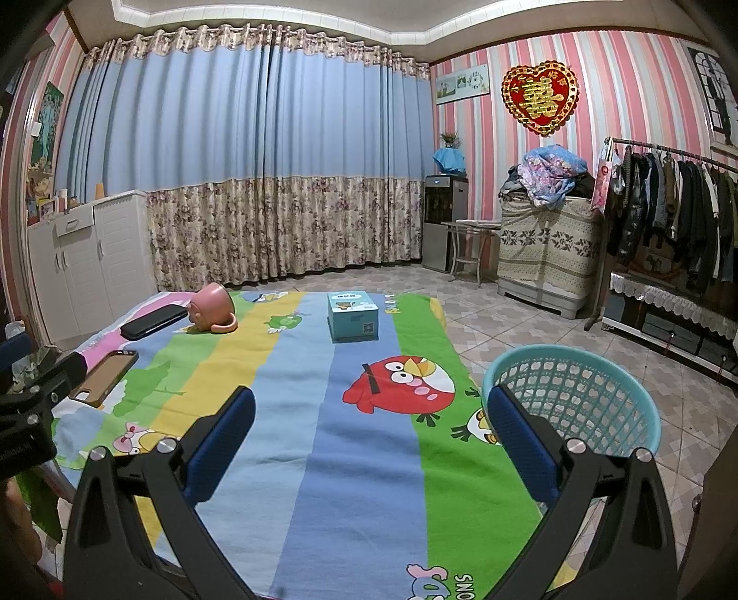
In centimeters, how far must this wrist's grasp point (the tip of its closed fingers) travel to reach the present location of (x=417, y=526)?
11.5

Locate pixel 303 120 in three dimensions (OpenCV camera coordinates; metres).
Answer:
(-0.608, -1.654, 2.141)

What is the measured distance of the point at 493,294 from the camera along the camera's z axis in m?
2.165

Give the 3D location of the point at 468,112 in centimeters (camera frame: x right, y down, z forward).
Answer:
(103.3, -201.9, 239.1)

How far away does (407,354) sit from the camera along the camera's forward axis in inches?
14.98

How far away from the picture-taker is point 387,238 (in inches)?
116.16

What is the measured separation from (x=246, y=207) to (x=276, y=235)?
378 mm

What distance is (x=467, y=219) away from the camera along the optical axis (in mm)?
2755

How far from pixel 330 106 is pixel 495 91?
1645mm

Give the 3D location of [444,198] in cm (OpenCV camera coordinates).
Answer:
(75.1, -106.4, 268.9)

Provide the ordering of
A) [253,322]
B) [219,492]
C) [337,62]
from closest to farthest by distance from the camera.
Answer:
[219,492] → [253,322] → [337,62]

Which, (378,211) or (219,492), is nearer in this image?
(219,492)

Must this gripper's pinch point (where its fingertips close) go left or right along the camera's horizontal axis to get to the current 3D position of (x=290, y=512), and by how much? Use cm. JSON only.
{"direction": "left", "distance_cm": 5.6}

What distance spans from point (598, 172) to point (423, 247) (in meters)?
2.033

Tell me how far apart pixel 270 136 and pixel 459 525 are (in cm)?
263.4

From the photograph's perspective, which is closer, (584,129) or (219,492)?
(219,492)

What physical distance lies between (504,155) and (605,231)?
124.9 centimetres

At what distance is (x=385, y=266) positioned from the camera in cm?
305.0

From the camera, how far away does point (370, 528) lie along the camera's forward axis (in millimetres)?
143

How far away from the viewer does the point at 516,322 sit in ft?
5.373

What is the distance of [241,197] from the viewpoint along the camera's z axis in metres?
2.089

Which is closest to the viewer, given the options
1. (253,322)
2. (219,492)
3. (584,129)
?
(219,492)

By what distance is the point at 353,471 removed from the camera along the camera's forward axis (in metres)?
0.193

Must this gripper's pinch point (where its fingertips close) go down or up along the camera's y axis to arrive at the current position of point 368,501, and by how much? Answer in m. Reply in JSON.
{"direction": "down", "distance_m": 0.103}

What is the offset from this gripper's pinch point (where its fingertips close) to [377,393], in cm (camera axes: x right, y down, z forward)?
(0.7, 6.2, 16.9)

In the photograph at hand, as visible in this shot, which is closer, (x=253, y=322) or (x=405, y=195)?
(x=253, y=322)

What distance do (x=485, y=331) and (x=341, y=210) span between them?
70.38 inches
